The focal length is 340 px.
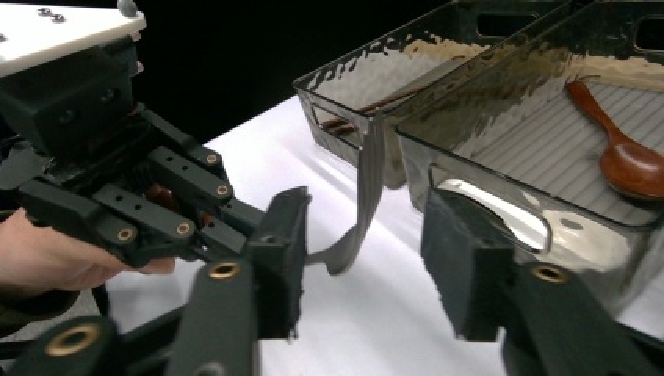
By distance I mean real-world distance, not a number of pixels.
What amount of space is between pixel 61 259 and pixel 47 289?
4.3 cm

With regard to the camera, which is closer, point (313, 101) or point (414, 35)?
point (313, 101)

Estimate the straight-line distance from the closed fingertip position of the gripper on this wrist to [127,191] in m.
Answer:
0.111

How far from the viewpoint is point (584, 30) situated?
0.321 meters

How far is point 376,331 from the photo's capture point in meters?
0.213

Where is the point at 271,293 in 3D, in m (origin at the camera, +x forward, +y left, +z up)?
(0.071, 0.013, -0.022)

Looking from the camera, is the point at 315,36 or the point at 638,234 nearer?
the point at 638,234

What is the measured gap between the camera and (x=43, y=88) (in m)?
0.137

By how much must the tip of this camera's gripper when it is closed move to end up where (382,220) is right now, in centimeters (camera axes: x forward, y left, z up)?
(17.2, -3.4, -2.0)

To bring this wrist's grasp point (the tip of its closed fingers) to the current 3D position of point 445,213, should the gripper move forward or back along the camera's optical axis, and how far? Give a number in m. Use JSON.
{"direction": "back", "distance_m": 0.028}

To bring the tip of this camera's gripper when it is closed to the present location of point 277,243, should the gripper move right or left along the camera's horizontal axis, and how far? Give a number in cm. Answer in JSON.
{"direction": "left", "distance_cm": 2.0}

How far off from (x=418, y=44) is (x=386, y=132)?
0.236 m

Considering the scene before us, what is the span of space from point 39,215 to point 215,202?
0.078 meters

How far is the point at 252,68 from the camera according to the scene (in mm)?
987

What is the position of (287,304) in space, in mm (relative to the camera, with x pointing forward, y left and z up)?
(72, 9, -25)

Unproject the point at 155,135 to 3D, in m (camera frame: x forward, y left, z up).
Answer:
(0.180, 0.094, 0.028)

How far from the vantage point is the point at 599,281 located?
163 mm

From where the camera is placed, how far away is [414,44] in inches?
17.38

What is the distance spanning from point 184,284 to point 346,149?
0.640ft

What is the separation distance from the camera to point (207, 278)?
66 millimetres

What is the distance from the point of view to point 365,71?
1.371 ft

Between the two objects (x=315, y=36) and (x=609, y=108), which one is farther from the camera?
(x=315, y=36)

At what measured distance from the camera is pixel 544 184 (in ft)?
0.853

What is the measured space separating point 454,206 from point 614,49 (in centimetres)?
36.1

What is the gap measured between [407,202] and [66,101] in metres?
0.236

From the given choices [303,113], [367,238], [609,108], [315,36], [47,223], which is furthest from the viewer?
[315,36]

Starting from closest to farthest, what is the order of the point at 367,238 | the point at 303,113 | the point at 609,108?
the point at 367,238 → the point at 609,108 → the point at 303,113
